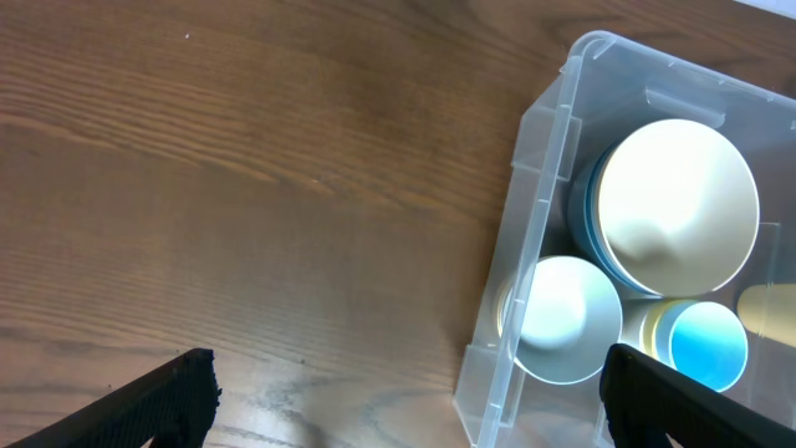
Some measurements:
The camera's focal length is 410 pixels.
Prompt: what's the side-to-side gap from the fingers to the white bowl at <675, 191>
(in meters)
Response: Approximately 0.289 meters to the right.

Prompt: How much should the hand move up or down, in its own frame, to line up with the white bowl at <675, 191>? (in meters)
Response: You'd move 0.080 meters down.

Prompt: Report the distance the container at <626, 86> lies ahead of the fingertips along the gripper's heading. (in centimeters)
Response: The container at <626, 86>: 33.7 centimeters.

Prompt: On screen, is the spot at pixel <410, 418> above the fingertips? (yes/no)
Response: No.

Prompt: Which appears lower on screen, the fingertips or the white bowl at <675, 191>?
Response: In the photo, the fingertips appear lower than the white bowl at <675, 191>.

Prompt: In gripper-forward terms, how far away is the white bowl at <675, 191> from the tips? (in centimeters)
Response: Around 32.1 centimeters forward.

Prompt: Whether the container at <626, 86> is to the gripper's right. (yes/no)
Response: yes

